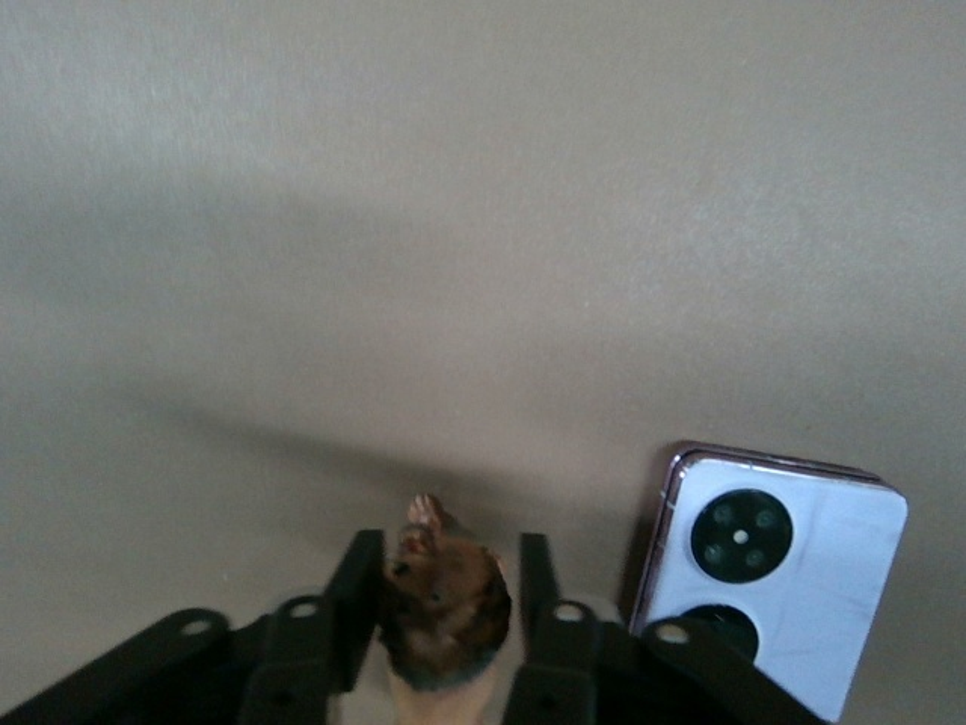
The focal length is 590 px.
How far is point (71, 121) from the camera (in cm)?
17.2
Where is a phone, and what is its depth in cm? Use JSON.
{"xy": [773, 547], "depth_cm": 17.9}
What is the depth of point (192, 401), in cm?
18.8
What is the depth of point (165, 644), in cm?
10.4
